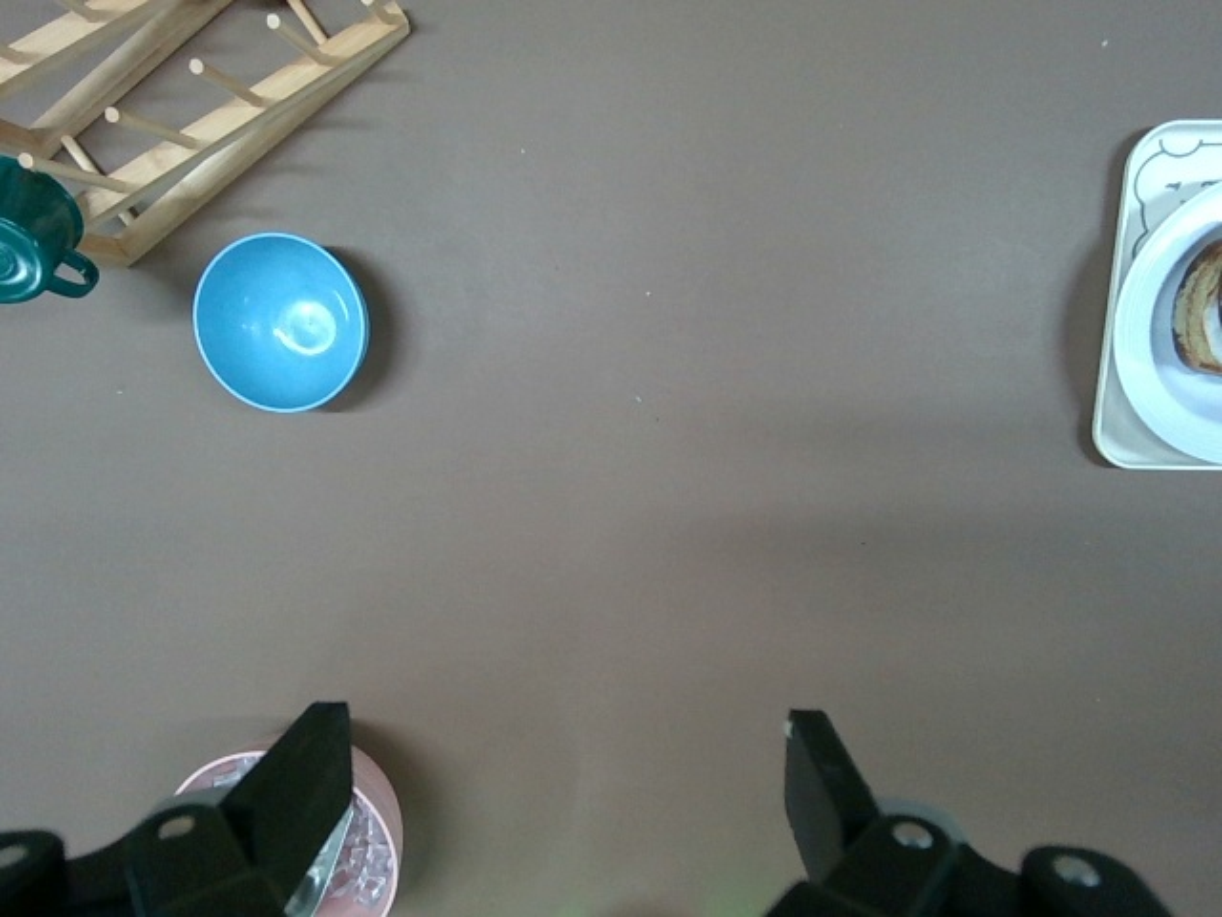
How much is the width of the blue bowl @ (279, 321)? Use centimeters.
Roughly 13.2 cm.

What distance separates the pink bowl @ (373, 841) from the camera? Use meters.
I'd say 0.636 m.

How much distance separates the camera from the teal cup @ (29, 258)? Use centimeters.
The depth is 46.8 cm.

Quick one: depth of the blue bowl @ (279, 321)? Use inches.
I'd say 23.5 in.

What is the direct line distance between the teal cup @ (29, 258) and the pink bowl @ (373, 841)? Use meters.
It's about 0.513 m.

